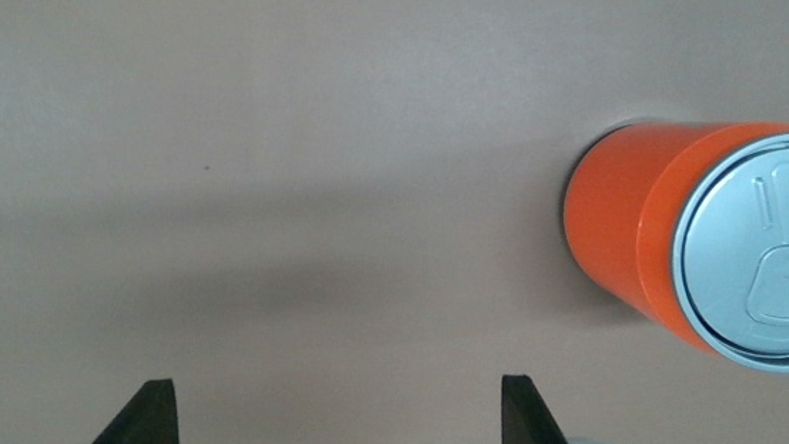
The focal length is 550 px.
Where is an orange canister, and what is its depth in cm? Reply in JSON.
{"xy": [696, 223], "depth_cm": 37.1}
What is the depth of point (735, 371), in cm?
59.3
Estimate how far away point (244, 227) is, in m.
0.58
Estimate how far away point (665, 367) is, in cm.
59.3
